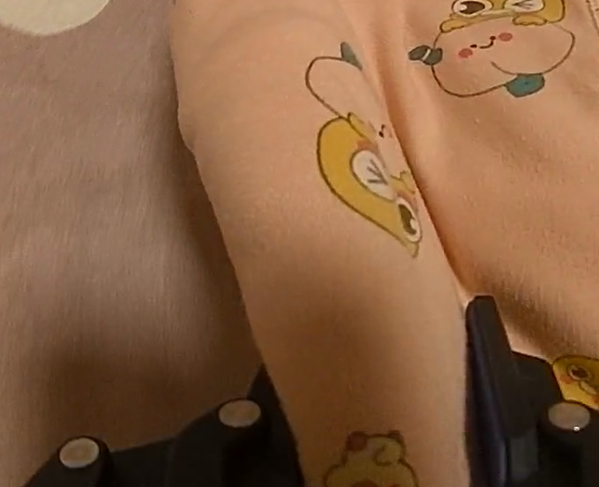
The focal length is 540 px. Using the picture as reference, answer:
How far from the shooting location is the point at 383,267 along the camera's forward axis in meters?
0.087

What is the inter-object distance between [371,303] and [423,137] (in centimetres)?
5.6

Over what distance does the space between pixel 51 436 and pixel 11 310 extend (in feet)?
0.136

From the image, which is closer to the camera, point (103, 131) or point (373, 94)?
point (373, 94)

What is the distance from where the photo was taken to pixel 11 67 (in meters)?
0.194

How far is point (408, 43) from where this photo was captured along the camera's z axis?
0.448 ft

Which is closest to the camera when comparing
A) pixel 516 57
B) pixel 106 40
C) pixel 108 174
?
pixel 516 57

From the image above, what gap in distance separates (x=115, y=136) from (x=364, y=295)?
146 mm

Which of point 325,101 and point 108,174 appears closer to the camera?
point 325,101

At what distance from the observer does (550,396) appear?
0.079m

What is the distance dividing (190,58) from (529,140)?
81 mm

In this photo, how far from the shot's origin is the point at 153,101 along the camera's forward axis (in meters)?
0.208

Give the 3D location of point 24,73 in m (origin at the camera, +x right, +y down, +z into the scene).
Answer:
(-0.117, -0.064, 0.195)

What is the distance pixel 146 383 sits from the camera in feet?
0.535

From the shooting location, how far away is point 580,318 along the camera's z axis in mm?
102

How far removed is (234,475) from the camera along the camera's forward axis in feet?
0.244

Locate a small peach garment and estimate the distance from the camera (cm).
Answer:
[505, 130], 11.8 cm

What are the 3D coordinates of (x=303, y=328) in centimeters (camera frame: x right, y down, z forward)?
(0.0, 1.3, 8.4)
